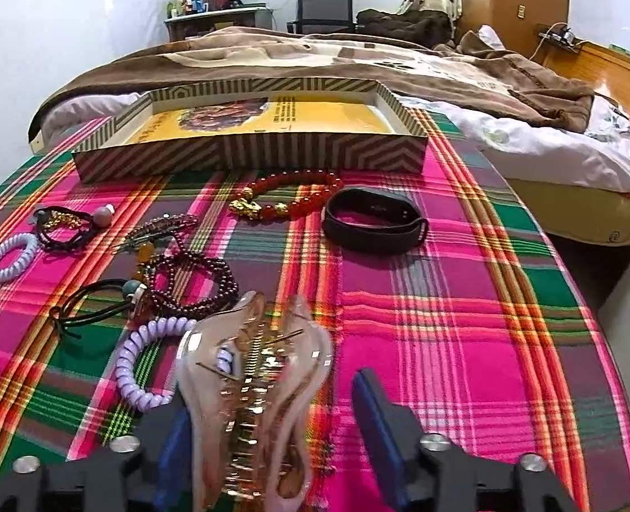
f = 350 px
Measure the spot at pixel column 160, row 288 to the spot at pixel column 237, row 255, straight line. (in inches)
2.0 inches
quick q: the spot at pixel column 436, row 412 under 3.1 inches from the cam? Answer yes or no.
no
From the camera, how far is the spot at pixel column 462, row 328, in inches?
6.5 inches
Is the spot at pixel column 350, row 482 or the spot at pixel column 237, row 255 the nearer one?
the spot at pixel column 350, row 482
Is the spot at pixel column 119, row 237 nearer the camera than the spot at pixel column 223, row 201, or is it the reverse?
the spot at pixel column 119, row 237
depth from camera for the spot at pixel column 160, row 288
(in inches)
7.0 inches
